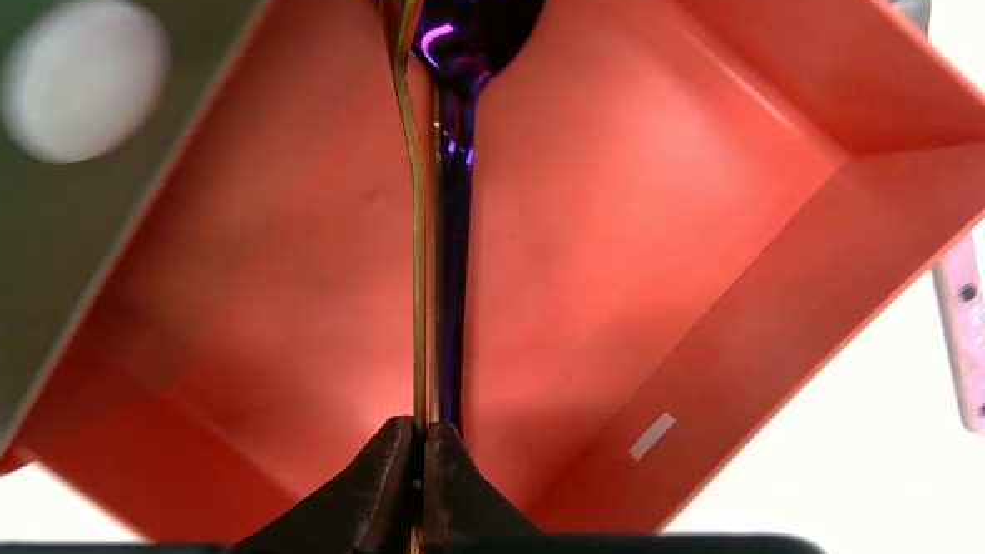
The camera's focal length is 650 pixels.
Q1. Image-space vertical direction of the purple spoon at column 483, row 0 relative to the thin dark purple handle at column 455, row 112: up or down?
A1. Up

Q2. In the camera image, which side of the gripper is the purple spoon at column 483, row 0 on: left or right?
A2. Right

